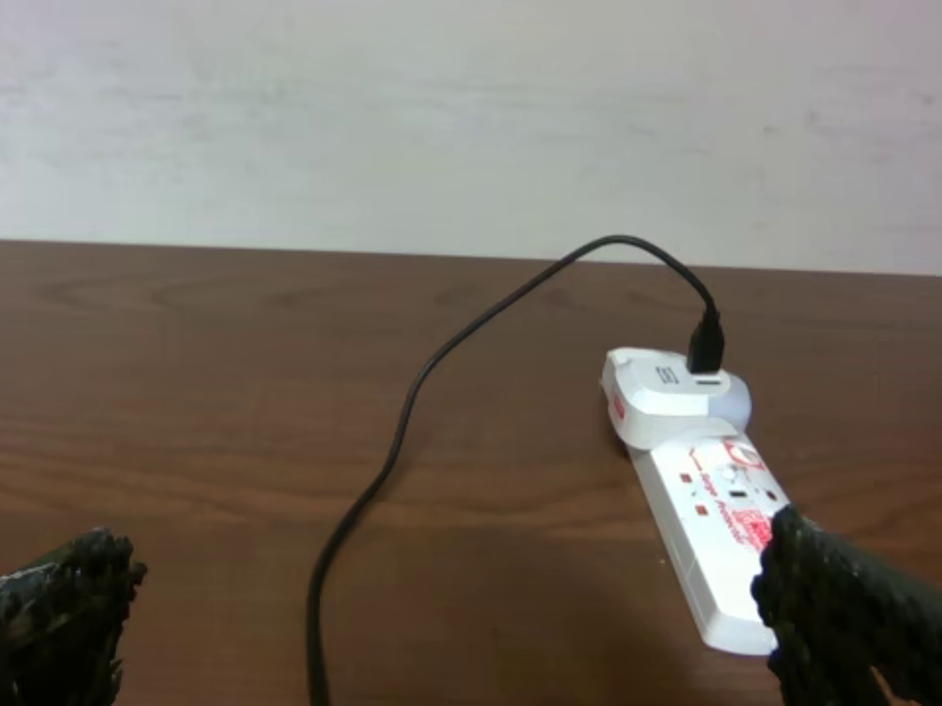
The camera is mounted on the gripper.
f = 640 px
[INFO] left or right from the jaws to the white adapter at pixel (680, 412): right
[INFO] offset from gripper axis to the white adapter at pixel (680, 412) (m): right by 0.13; down by 0.09
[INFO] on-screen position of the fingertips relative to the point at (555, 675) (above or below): above
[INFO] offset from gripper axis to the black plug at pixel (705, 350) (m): right by 0.15; down by 0.07
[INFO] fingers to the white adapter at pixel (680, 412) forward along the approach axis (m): 0.21
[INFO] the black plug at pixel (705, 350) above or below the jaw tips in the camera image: above
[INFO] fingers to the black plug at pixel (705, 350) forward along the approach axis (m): 0.23
